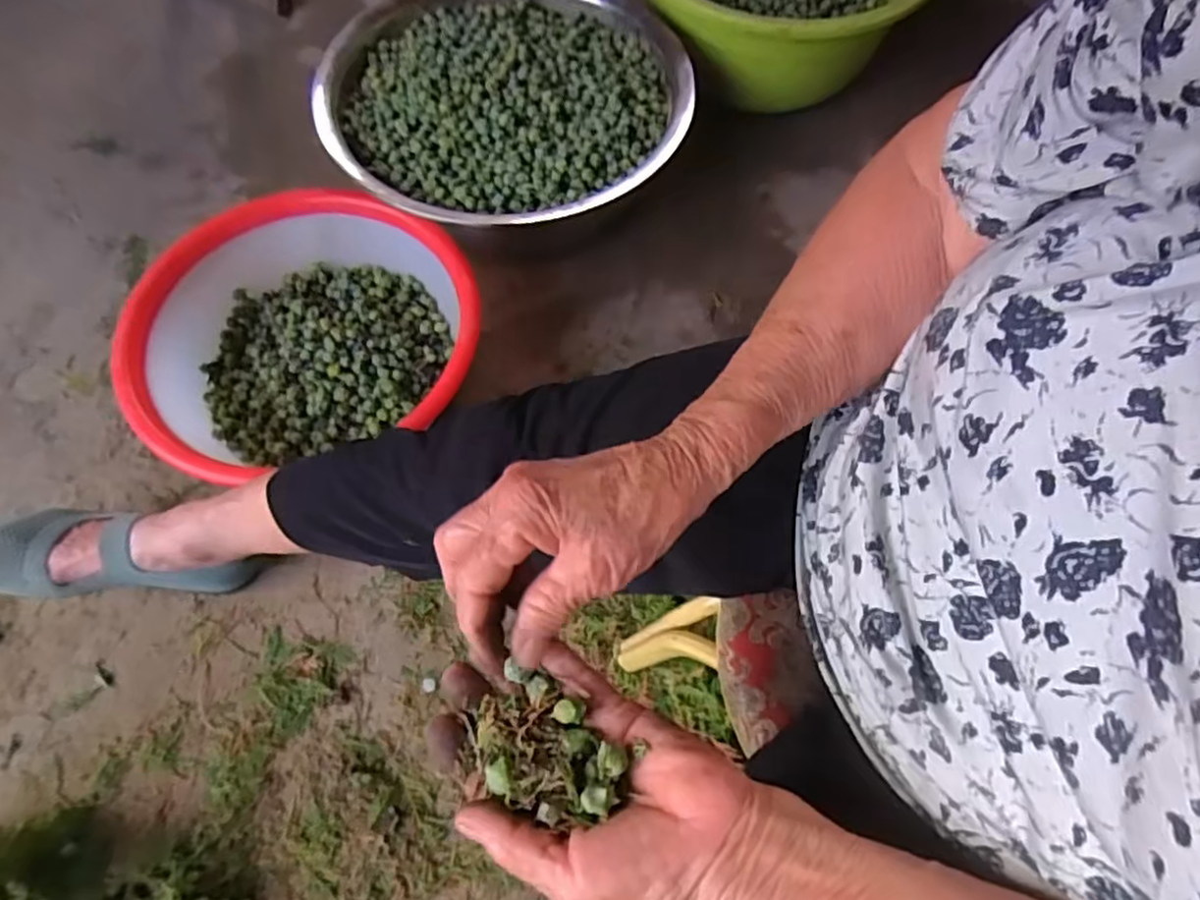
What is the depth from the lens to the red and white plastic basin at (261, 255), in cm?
76.0
